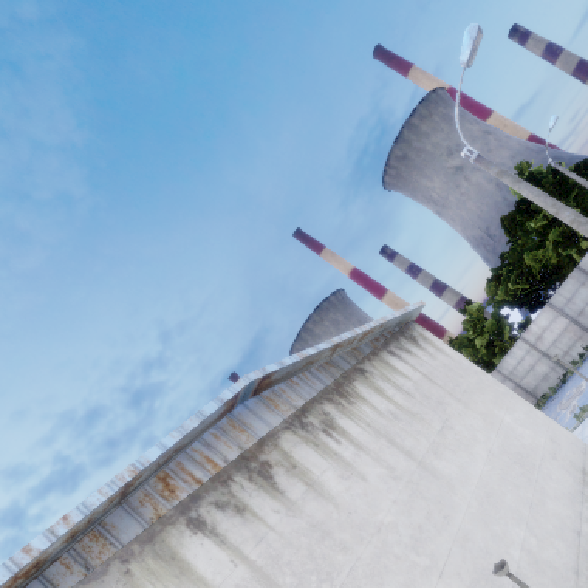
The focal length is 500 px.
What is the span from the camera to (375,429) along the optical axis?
10.7m

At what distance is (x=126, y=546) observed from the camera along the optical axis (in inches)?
263

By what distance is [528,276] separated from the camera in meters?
32.1

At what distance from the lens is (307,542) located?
7.65 m

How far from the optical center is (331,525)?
809cm

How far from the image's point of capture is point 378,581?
7471 mm

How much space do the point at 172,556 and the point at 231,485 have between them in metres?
1.56

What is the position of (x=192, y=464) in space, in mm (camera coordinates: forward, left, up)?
(8177, 1626, -2853)

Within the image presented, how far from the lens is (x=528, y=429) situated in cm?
1327

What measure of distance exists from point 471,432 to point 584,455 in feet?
14.3

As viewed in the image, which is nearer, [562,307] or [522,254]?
[562,307]

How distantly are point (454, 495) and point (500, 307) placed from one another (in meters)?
28.7

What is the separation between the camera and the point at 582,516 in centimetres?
1085

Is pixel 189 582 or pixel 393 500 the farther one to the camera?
pixel 393 500

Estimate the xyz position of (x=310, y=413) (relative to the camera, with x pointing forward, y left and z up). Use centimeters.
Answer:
(1032, -39, -258)

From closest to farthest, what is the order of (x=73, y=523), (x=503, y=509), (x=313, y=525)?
1. (x=73, y=523)
2. (x=313, y=525)
3. (x=503, y=509)

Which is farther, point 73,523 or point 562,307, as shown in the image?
point 562,307

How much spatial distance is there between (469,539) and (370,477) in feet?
7.55

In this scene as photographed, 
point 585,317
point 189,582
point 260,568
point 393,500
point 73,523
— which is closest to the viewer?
point 73,523

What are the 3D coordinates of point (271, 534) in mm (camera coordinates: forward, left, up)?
(7556, 331, -3823)

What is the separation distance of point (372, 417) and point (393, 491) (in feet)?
6.72

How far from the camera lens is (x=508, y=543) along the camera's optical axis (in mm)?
9177

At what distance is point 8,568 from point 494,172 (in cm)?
1206
